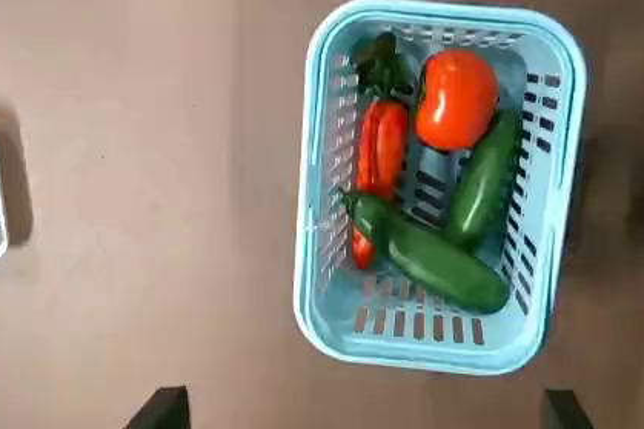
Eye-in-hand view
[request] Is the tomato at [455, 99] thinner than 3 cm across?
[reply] no
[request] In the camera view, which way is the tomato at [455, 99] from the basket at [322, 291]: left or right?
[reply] right
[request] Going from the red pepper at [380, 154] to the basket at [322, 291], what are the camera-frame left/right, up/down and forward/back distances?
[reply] left: 5 cm, down: 12 cm, back: 5 cm
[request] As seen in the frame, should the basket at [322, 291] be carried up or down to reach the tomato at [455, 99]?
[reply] up
